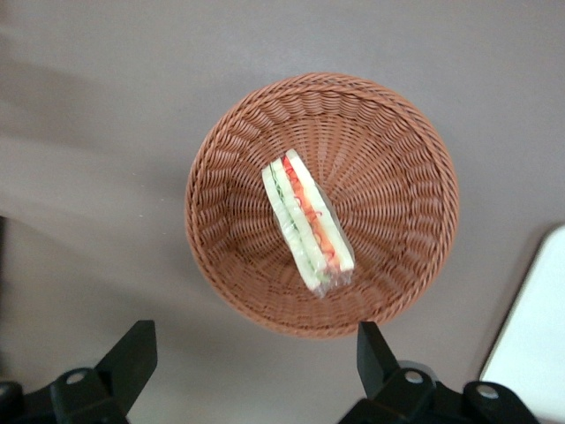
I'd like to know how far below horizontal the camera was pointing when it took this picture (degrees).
77

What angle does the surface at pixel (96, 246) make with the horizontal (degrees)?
0

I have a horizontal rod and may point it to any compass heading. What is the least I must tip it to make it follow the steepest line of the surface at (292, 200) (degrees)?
42

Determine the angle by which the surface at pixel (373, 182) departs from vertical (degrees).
79

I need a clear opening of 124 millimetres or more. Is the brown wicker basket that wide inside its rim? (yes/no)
Yes

